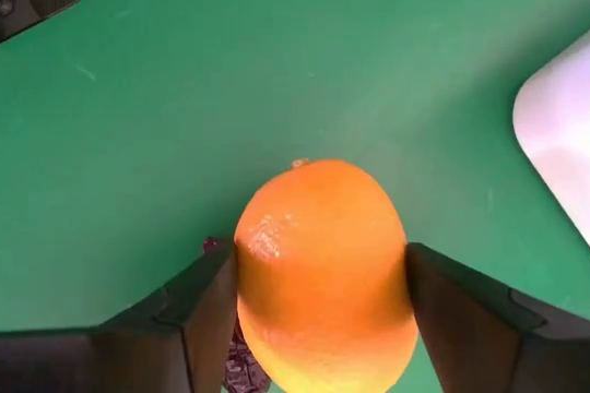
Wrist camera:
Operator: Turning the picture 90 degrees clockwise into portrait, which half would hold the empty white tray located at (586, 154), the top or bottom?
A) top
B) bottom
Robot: B) bottom
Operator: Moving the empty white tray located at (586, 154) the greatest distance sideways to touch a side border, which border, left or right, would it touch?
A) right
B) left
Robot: B) left
